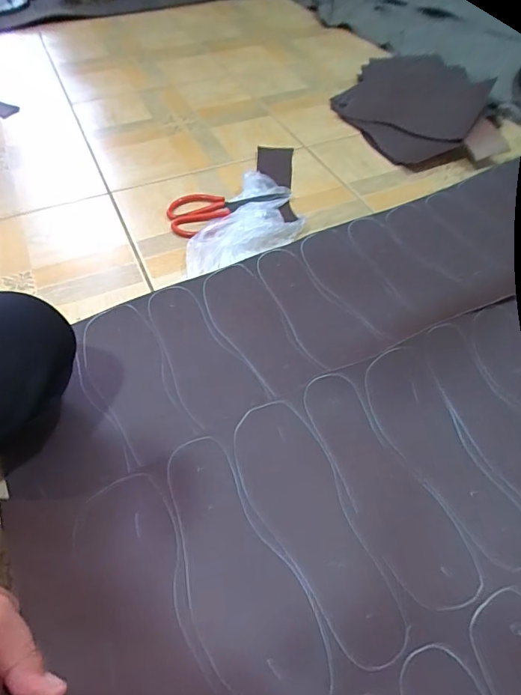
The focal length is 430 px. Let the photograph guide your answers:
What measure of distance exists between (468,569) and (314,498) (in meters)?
0.152

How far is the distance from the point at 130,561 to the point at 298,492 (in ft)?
0.533

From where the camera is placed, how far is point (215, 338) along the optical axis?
55.7cm

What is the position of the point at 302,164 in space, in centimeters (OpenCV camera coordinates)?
(7.9, -34.1, 80.4)

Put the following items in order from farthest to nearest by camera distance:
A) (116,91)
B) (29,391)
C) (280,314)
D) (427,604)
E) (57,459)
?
(116,91) > (280,314) > (57,459) > (29,391) > (427,604)

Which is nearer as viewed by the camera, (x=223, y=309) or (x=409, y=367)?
(x=409, y=367)

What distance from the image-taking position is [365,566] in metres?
0.374

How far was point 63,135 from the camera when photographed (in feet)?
3.805

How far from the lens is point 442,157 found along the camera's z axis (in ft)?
2.636

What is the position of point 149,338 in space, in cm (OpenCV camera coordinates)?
(-14.4, -1.1, 56.1)

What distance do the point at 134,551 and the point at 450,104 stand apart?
3.047ft

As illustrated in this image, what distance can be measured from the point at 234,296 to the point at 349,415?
0.771 ft

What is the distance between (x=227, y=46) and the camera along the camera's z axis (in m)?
1.112

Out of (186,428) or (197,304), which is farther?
(197,304)

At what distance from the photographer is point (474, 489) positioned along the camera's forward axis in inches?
17.39

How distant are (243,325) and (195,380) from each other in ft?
0.338

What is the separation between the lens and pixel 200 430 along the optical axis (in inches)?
18.71

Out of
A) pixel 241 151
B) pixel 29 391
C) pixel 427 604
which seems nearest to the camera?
pixel 427 604

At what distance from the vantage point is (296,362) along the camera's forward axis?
540mm

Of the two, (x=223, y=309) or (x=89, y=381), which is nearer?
(x=89, y=381)

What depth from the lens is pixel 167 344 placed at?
55.6 cm

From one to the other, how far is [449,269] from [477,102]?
410 millimetres

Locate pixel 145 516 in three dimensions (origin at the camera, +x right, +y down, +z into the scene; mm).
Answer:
(-112, 164, 421)
